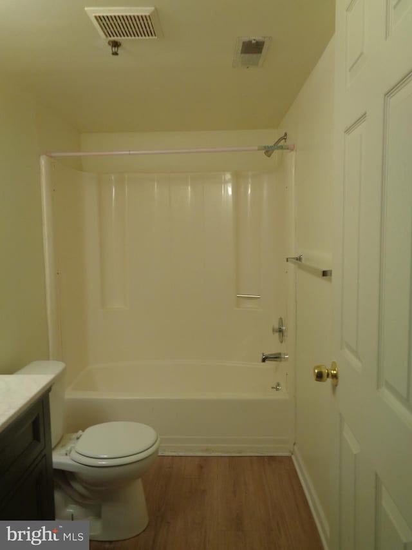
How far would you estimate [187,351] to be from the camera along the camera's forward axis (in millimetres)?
3092

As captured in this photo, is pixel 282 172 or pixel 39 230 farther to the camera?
pixel 282 172

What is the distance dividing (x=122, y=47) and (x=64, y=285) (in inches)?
61.6

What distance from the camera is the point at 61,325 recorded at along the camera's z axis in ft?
8.12

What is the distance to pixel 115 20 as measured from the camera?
1.39 meters

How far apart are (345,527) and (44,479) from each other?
1055mm

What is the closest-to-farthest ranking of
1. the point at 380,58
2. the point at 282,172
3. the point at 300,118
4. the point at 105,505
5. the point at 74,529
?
1. the point at 380,58
2. the point at 74,529
3. the point at 105,505
4. the point at 300,118
5. the point at 282,172

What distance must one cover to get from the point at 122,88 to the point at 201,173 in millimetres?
1044

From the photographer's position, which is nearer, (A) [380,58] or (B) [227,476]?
(A) [380,58]

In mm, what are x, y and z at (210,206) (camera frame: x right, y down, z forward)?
(39, -551, 3006)

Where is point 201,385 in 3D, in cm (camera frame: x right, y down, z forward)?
(-4, 89, 303)

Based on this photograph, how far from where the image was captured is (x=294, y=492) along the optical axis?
204 cm

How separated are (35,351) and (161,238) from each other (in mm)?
1304

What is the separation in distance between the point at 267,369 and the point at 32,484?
191 cm

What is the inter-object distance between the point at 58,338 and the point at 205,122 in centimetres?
180

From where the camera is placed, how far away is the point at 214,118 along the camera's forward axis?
262cm

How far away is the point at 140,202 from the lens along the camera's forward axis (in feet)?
9.96

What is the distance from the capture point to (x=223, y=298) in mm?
3047

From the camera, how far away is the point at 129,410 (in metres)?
2.37

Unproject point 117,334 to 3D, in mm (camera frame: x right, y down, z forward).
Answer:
(-729, 493, 3096)

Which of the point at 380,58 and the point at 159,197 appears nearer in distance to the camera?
the point at 380,58

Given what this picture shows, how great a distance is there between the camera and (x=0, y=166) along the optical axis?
1.84m

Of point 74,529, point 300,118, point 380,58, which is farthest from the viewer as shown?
point 300,118
